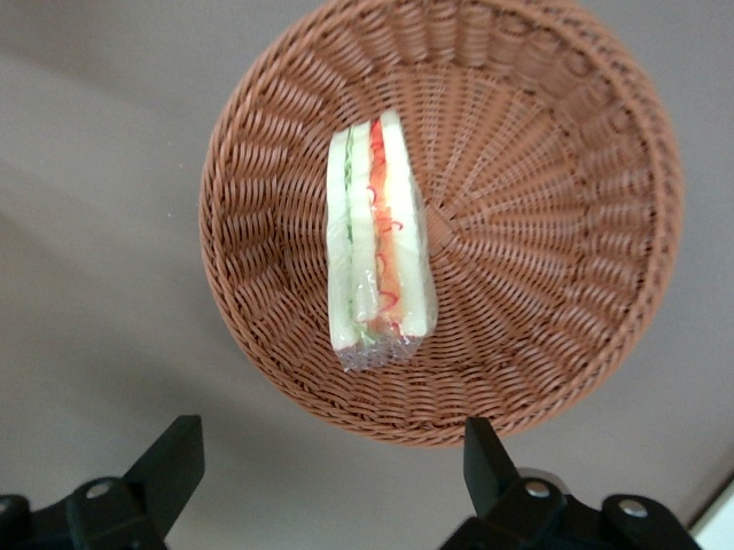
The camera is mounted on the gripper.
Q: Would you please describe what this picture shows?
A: The picture looks down on a wrapped sandwich lying in a round woven brown basket on a plain grey surface, with two black gripper jaws at the bottom edge.
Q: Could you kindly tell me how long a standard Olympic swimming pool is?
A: 50 metres
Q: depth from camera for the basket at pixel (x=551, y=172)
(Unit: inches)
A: 11.6 inches
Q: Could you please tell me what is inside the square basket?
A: The basket is actually round, and it has a wrapped sandwich in it.
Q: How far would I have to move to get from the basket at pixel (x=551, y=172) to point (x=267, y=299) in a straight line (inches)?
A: 8.3 inches
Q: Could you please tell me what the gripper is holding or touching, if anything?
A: The gripper's jaws are open and are not holding anything.
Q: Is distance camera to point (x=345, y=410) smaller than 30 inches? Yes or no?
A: yes
